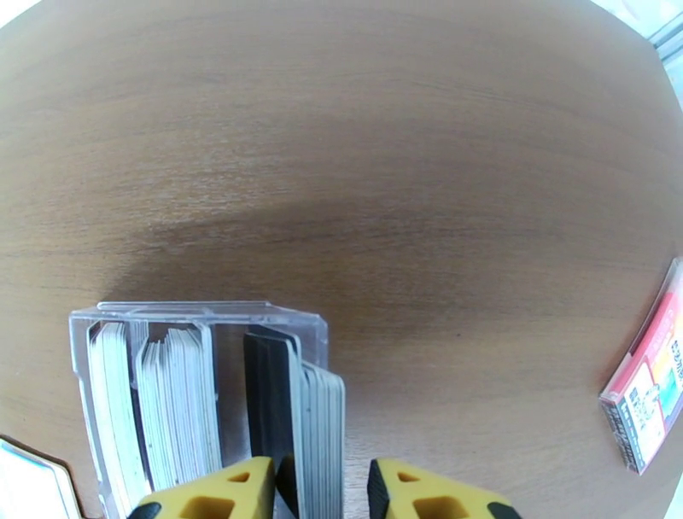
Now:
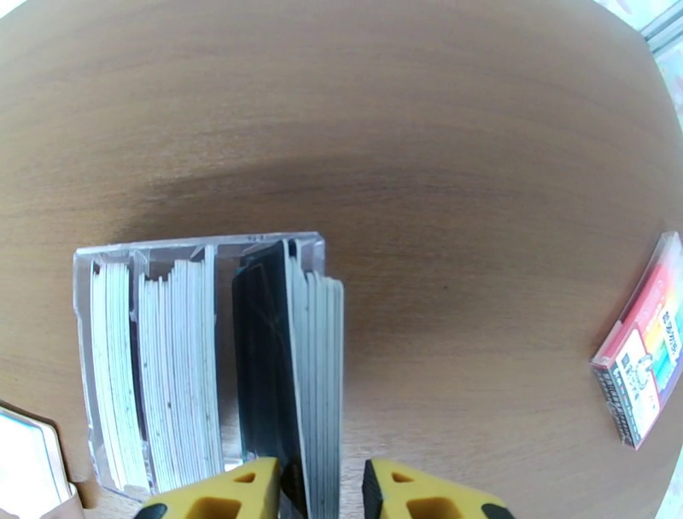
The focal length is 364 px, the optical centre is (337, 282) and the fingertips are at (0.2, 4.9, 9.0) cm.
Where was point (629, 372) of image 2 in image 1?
[636, 405]
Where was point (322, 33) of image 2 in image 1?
[327, 58]
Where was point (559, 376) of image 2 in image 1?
[568, 413]
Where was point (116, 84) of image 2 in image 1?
[109, 116]
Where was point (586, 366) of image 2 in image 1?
[595, 401]
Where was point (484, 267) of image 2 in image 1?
[498, 312]
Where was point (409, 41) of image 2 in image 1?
[422, 65]
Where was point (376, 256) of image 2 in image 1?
[389, 307]
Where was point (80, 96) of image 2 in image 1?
[73, 128]
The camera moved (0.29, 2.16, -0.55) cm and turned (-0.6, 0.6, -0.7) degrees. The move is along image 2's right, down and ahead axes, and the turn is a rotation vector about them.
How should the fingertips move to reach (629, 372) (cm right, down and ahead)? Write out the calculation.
Same point in image 1: (636, 405)
Lens distortion: too large to triangulate
Depth ≈ 16.0 cm
Right of the camera ≈ 18.5 cm
Down from the camera ≈ 5.7 cm
From the fingertips = (right, down, depth) − fingertips = (18.5, 5.7, 16.0) − (0.2, 4.9, 9.0) = (18.3, 0.8, 7.0) cm
Between the fingers? no
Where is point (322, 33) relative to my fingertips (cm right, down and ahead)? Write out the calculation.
Same point in image 1: (327, 58)
Lens distortion: too large to triangulate
Depth ≈ 16.9 cm
Right of the camera ≈ -0.8 cm
Down from the camera ≈ -14.3 cm
From the fingertips = (right, down, depth) − fingertips = (-0.8, -14.3, 16.9) − (0.2, 4.9, 9.0) = (-1.0, -19.2, 7.9) cm
Between the fingers? no
